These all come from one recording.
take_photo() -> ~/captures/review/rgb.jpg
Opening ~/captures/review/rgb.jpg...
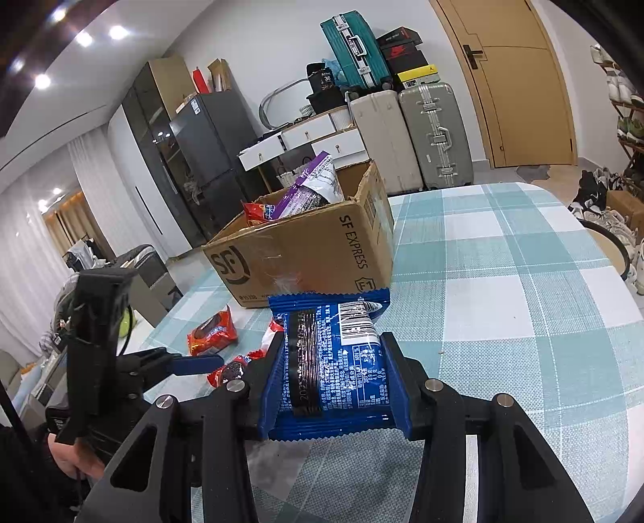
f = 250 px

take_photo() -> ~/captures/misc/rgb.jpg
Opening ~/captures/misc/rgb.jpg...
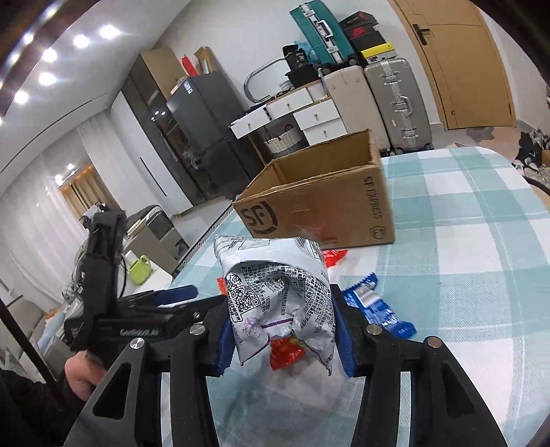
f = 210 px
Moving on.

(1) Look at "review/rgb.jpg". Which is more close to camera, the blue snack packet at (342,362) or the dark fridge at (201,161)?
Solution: The blue snack packet.
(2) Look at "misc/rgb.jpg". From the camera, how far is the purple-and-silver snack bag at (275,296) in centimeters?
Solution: 10 cm.
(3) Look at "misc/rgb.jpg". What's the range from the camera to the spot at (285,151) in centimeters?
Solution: 200 cm.
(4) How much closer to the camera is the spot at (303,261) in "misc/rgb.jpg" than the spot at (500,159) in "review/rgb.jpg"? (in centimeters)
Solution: 156 cm.
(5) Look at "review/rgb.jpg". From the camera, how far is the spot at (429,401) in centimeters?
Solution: 7 cm.
